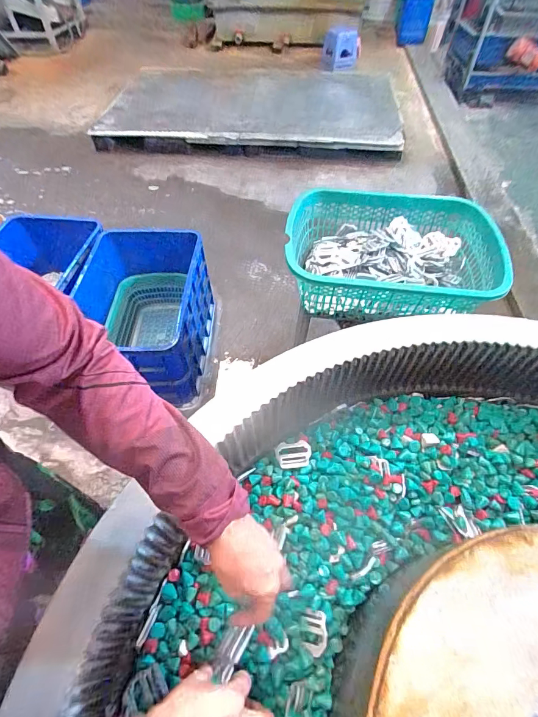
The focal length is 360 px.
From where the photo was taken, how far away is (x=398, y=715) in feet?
1.041

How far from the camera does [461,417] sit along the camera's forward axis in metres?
0.628

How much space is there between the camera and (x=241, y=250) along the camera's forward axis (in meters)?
2.231

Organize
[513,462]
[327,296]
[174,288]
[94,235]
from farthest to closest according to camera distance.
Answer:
1. [174,288]
2. [94,235]
3. [327,296]
4. [513,462]

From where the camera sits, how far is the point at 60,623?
1.182 feet

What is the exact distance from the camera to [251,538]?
35.7 centimetres

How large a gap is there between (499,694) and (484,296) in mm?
582

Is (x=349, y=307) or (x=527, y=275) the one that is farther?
(x=527, y=275)

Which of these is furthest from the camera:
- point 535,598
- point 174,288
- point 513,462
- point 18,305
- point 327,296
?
point 174,288

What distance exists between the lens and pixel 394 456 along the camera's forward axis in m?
0.585

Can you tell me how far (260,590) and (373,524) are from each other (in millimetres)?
267

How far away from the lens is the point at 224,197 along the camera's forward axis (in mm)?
2360

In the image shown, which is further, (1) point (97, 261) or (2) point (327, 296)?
(1) point (97, 261)

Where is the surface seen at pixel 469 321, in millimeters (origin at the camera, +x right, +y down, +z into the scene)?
(318, -59, 579)

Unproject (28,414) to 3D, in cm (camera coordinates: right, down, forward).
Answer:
(-87.8, 20.4, 133.1)

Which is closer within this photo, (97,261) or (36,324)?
(36,324)

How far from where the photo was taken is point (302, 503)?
0.553 metres

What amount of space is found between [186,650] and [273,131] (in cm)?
265.9

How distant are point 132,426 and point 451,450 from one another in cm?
50.5

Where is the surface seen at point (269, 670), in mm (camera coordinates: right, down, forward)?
(1, 382, 446)

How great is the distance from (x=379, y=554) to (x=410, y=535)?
58 mm

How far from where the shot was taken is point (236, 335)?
1.705m

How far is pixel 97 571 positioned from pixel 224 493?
0.183 meters
